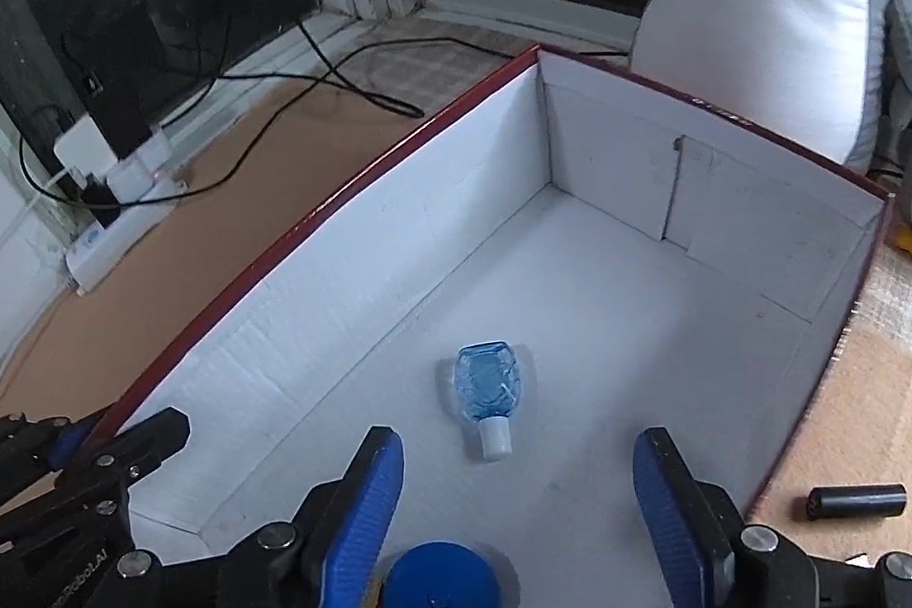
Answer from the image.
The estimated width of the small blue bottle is 2.9 centimetres.
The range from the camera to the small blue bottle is 23.9 centimetres.
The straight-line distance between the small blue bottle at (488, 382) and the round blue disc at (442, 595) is 10.1 centimetres.
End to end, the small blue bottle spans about 5.6 centimetres.
